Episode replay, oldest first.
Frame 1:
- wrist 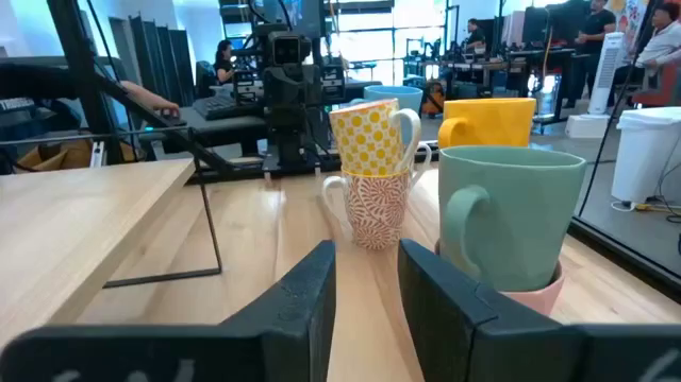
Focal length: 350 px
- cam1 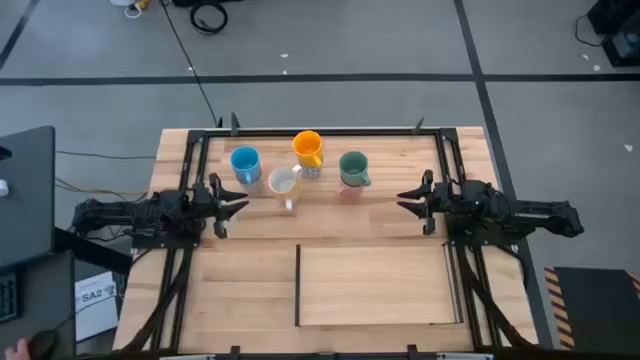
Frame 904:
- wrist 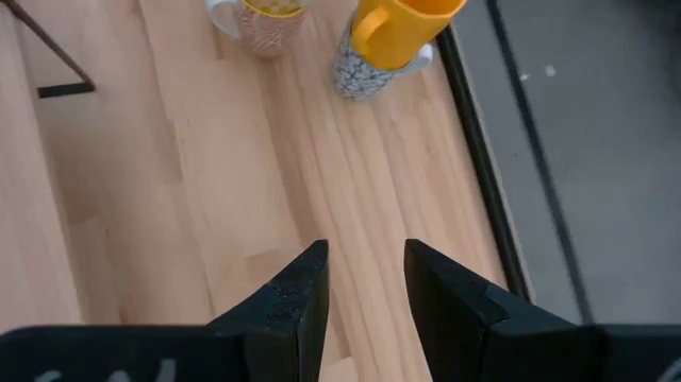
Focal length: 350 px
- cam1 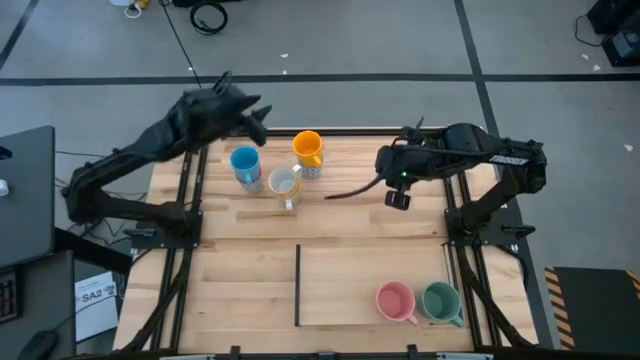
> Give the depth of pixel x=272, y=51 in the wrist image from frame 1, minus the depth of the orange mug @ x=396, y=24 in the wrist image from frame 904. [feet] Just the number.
0.8
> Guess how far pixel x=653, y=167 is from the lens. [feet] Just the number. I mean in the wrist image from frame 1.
8.0
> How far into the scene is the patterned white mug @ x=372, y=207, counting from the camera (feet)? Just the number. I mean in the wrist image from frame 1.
1.4
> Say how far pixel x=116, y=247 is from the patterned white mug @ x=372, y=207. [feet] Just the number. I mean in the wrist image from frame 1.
0.9
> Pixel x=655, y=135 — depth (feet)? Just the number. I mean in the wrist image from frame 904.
6.3
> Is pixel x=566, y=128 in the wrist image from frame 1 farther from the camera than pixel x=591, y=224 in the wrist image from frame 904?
Yes
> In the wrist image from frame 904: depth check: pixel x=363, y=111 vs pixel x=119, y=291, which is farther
pixel x=363, y=111
